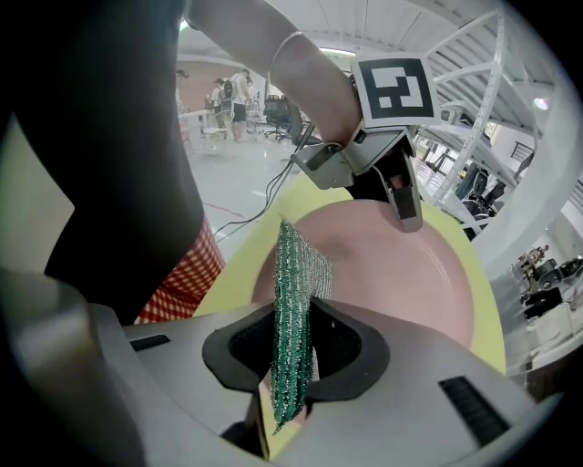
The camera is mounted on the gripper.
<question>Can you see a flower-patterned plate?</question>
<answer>no</answer>
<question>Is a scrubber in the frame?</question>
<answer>yes</answer>
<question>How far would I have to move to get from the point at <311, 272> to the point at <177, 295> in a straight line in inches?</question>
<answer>~10.5 in</answer>
